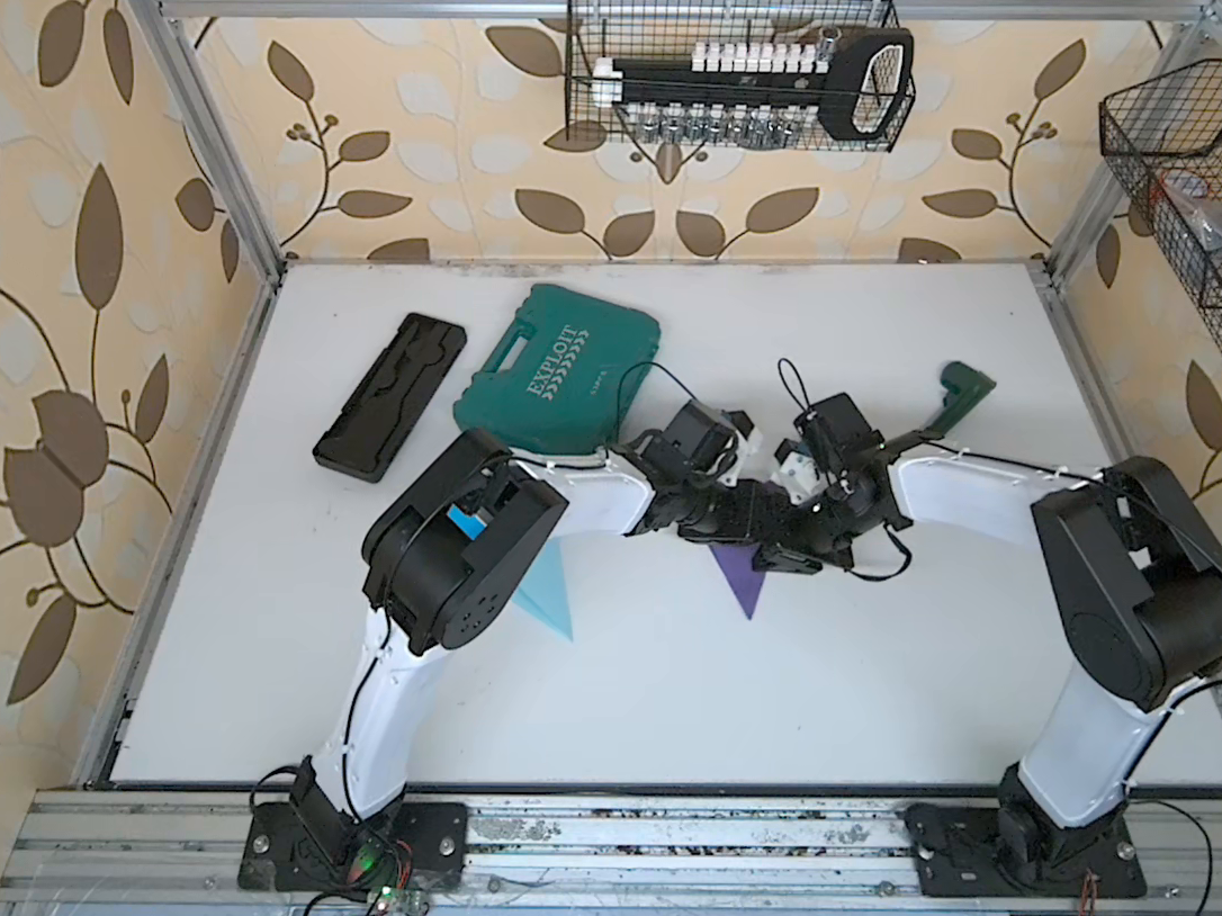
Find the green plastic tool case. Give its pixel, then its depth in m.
(562, 371), 1.043 m
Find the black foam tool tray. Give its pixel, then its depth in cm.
(375, 424), 103.5 cm
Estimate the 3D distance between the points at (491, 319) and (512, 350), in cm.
7.7
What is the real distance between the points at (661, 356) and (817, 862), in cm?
60.3
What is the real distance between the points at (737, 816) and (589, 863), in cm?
14.4
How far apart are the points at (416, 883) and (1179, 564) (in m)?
0.656
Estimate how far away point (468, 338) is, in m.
1.143
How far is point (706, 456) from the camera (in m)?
0.815
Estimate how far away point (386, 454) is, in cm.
100.4
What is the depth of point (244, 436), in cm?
105.4
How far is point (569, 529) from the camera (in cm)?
63.4
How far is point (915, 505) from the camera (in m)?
0.680
